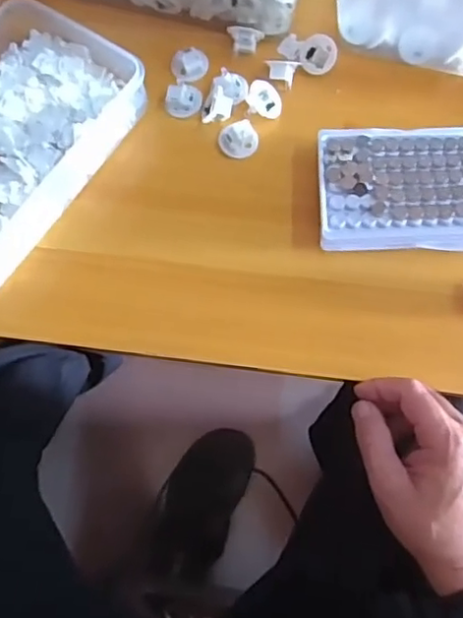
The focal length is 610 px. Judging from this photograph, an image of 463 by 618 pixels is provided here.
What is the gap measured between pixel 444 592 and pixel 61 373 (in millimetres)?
527

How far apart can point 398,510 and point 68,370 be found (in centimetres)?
51.0

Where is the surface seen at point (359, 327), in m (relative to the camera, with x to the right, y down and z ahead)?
(0.102, 0.012, 0.473)

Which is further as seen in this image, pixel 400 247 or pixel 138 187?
pixel 138 187

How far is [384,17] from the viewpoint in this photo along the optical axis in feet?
1.653

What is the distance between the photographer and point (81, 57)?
517 millimetres

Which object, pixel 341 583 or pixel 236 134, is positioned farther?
pixel 236 134

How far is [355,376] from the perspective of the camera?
1.553 feet

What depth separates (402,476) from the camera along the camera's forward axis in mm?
400

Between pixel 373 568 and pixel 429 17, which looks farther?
pixel 429 17

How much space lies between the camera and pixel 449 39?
19.46 inches

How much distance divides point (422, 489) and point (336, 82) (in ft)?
1.118

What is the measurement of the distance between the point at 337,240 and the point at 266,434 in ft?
1.670

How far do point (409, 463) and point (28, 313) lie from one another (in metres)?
0.314

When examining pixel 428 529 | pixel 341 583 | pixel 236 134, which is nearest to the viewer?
pixel 428 529

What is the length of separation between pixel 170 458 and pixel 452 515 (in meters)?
0.570

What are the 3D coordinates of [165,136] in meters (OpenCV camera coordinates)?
(-0.055, -0.151, 0.516)

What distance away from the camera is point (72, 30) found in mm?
510

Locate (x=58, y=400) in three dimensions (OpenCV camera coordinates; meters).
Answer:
(-0.206, 0.105, 0.757)

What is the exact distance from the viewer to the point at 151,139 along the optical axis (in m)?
0.516

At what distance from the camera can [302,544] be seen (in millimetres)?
489

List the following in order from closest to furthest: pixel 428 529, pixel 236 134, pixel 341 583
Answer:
pixel 428 529 < pixel 341 583 < pixel 236 134

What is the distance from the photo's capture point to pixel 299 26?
1.726 ft
